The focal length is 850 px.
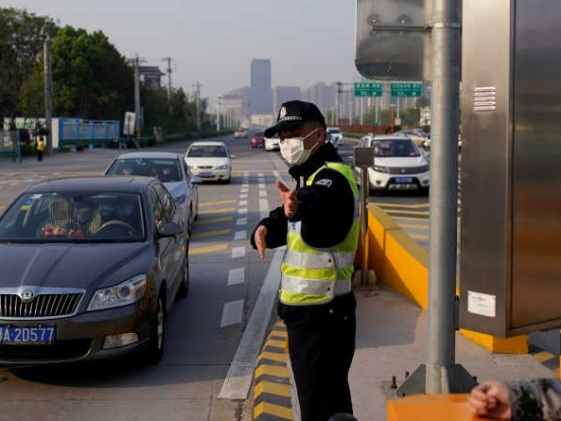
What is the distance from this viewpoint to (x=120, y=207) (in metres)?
8.36

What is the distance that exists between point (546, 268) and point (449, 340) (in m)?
0.65

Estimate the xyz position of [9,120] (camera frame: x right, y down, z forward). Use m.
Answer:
(-18.48, -6.13, 58.00)

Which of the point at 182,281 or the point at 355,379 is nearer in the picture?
the point at 355,379

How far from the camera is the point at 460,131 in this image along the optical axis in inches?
169

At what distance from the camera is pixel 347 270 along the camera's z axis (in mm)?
4100

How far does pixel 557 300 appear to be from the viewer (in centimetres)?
443

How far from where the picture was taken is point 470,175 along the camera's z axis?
4143 millimetres

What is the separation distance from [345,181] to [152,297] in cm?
350

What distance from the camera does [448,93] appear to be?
14.8ft

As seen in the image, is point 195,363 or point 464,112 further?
point 195,363

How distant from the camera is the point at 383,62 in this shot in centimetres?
495

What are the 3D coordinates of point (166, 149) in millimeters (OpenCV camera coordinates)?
(-9531, -5110, 70716)

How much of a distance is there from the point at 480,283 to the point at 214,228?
1297 cm

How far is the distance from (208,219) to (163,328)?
11.0m

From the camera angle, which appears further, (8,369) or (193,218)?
(193,218)

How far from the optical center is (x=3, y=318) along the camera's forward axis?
647cm

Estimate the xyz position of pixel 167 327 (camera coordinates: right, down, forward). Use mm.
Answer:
(-1146, 1194, 8623)

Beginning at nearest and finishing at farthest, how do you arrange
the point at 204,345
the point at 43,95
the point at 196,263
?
the point at 204,345 → the point at 196,263 → the point at 43,95

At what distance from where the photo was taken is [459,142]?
4.68m

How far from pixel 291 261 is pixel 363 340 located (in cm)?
360

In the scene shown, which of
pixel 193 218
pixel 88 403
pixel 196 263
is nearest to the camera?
pixel 88 403

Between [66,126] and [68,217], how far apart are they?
2166 inches
